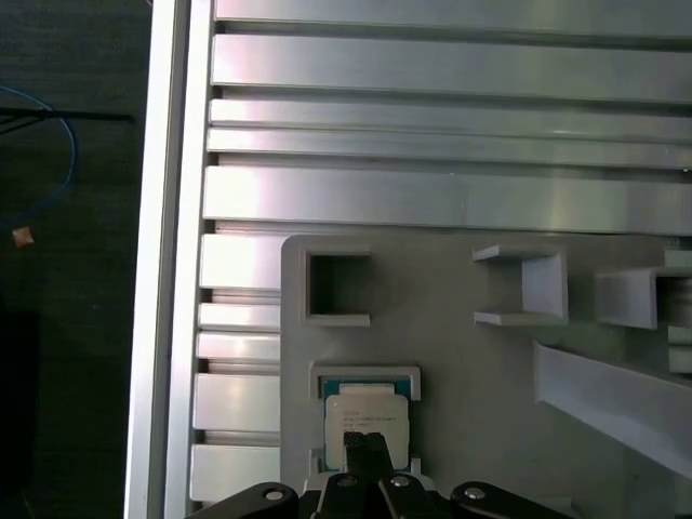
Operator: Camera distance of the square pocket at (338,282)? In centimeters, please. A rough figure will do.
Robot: Depth: 24 centimeters.
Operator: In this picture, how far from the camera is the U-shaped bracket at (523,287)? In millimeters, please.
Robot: 237 millimeters.
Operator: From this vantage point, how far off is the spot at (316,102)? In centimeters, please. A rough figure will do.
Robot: Close to 25 centimeters.
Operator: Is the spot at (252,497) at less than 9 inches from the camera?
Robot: Yes.
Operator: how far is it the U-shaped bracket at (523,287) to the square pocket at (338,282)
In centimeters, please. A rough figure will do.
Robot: It comes to 10 centimeters.
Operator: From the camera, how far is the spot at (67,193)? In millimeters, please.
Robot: It's 1098 millimeters away.
